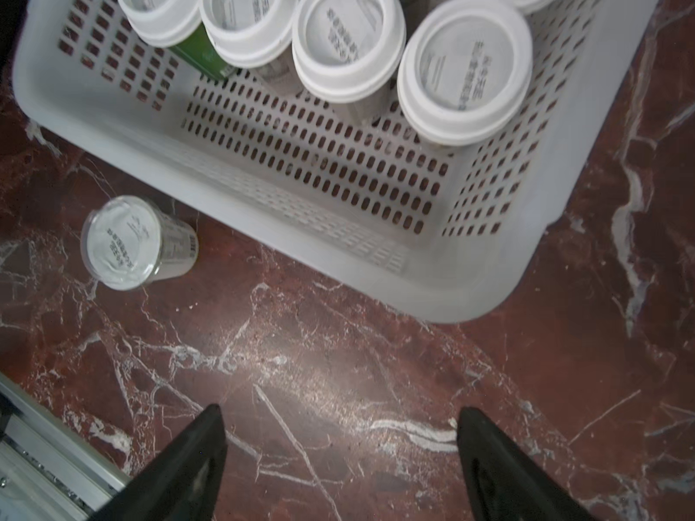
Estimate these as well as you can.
Depth reading at the spot at pixel (367, 209) in mm? Roughly is fine.
=> 248 millimeters
Can you tell how far the spot at pixel (635, 312) is from the camera in mm? Roughly is fine.
=> 217 millimeters
I'd like the distance from the camera to the spot at pixel (324, 433). Answer in mm. Roughly is fine.
=> 253 millimeters
